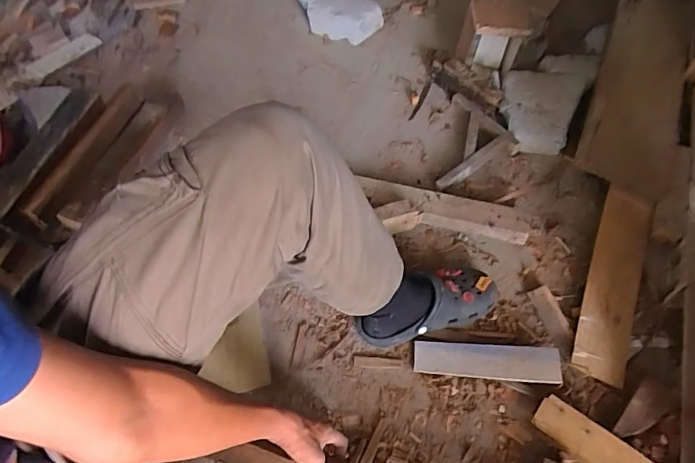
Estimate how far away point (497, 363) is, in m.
0.77
